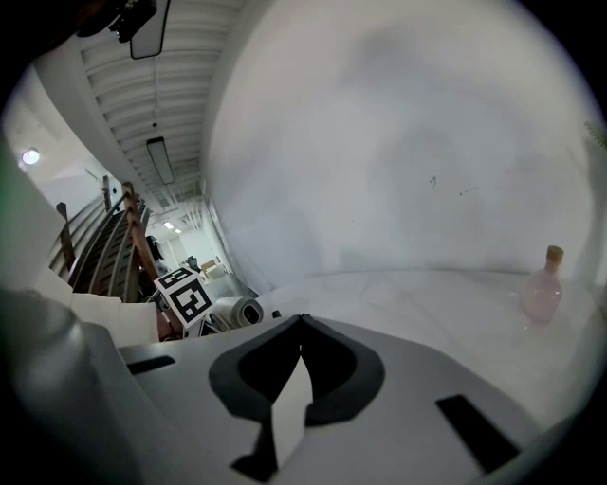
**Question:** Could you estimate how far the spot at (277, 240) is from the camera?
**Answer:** 86.0 cm

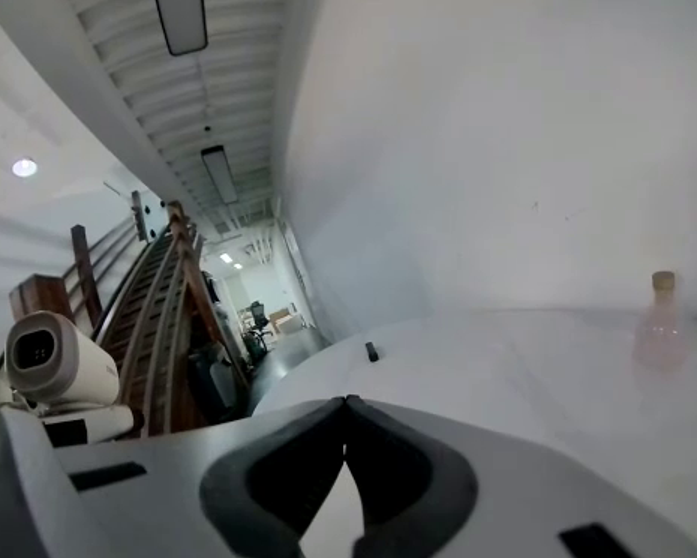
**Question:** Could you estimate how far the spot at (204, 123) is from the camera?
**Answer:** 153.6 cm

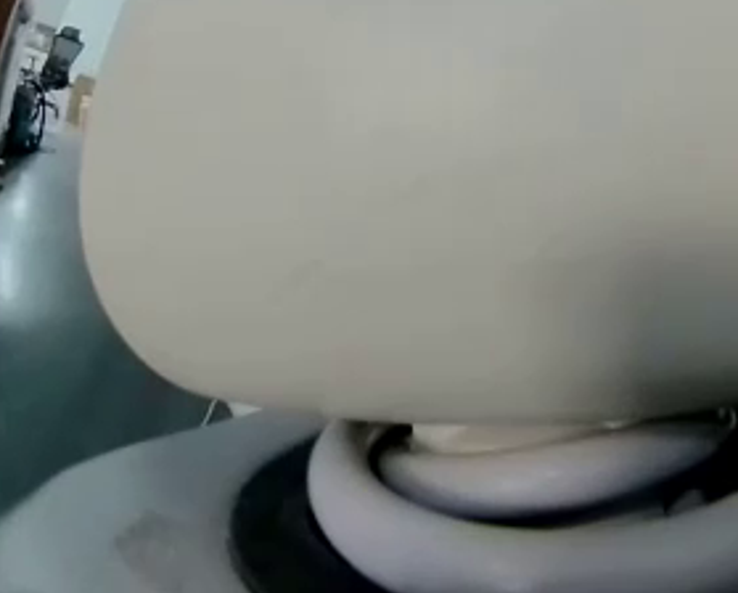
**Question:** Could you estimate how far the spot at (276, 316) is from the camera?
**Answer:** 6.4 cm

